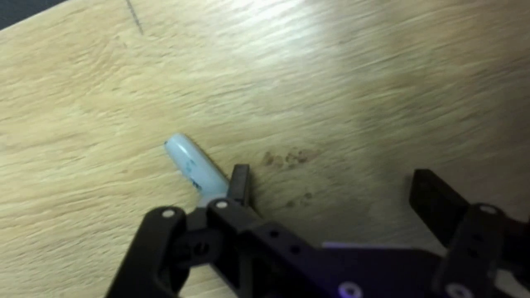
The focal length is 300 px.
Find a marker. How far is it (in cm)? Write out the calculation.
Position in the image: (193, 163)
Edges: (183, 174), (210, 159)
Span in pixels = √((210 - 183)² + (174 - 159)²) = 31 px
Actual span ≈ 1.7 cm
Depth = focal length · actual span / span in pixels = 300 · 1.7 / 31 = 16.5 cm
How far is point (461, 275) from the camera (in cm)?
7.4
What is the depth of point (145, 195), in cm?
18.1
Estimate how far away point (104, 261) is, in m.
0.193
